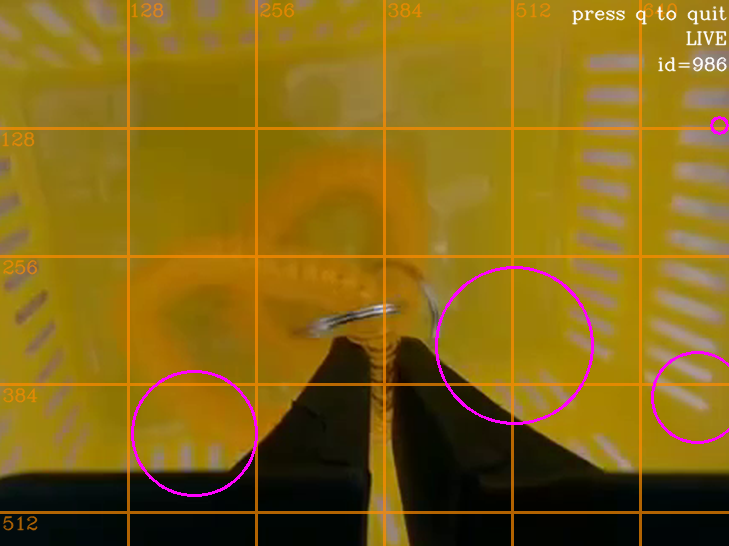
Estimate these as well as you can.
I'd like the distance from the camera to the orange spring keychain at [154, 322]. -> 119 millimeters
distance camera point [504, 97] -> 131 millimeters
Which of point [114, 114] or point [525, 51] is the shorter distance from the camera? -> point [114, 114]
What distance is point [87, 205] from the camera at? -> 111 millimeters
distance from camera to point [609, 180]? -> 134 millimeters
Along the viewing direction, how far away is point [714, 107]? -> 108 millimeters
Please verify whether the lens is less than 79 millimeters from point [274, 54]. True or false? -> false
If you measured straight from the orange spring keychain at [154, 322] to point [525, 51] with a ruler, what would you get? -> 105 millimeters
